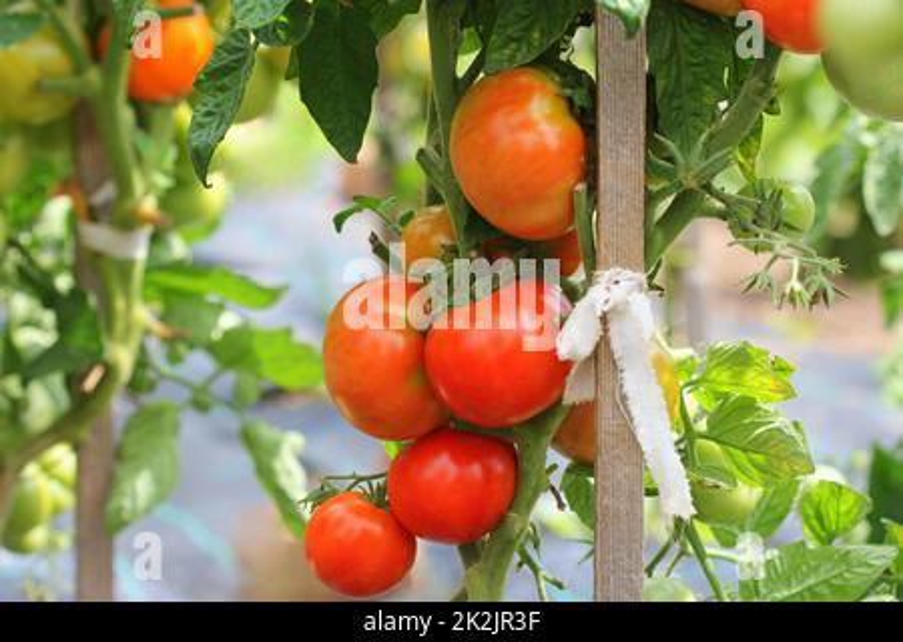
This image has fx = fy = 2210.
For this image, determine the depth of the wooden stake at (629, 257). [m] 1.095 m
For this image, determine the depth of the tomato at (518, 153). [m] 1.101 m
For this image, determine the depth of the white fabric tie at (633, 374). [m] 1.092 m
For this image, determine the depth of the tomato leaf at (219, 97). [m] 1.096 m
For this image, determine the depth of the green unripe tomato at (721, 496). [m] 1.323 m
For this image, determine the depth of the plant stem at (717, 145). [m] 1.117 m
